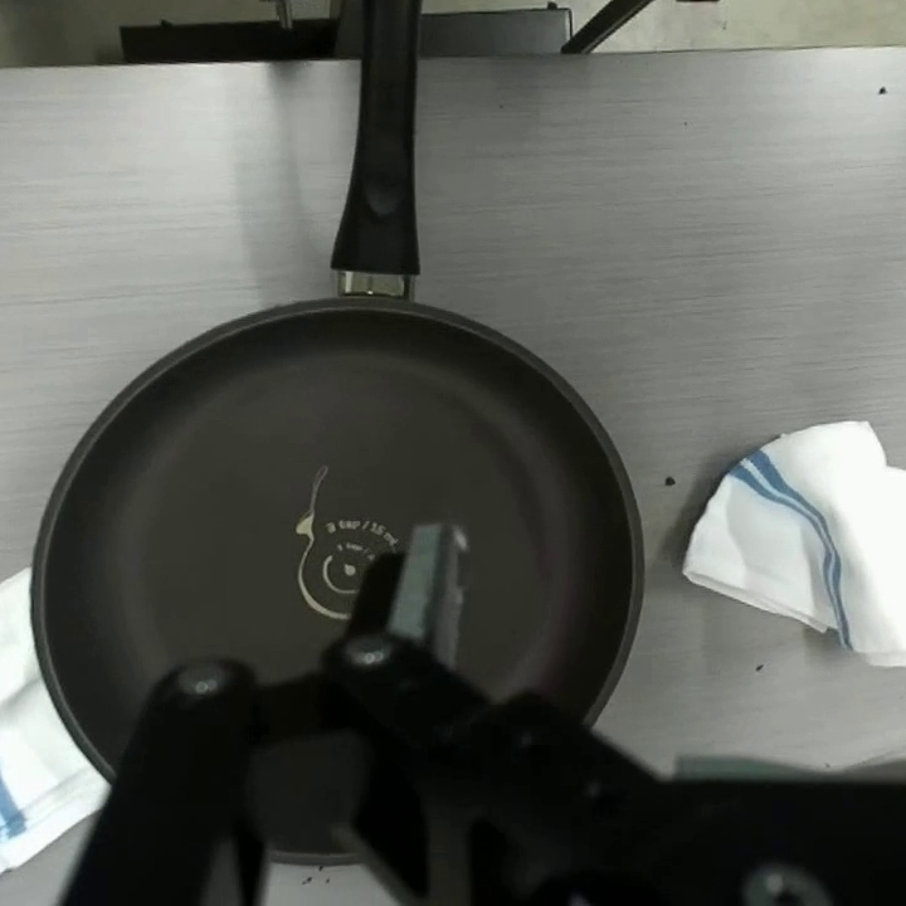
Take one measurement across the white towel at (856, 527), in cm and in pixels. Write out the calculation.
Real size ≈ 11.4 cm
Edges: (811, 627), (886, 462)
Size in pixels = sqrt((886 - 811)^2 + (627 - 462)^2) = 181 px
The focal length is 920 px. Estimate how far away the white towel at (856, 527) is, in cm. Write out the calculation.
Depth = focal length * real size / size in pixels = 920 * 11.4 / 181 = 57.9 cm
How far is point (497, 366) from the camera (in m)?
0.494
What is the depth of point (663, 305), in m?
0.545
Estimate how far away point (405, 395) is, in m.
0.518
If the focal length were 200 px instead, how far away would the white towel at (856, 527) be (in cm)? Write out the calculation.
Depth = focal length * real size / size in pixels = 200 * 11.4 / 181 = 12.6 cm
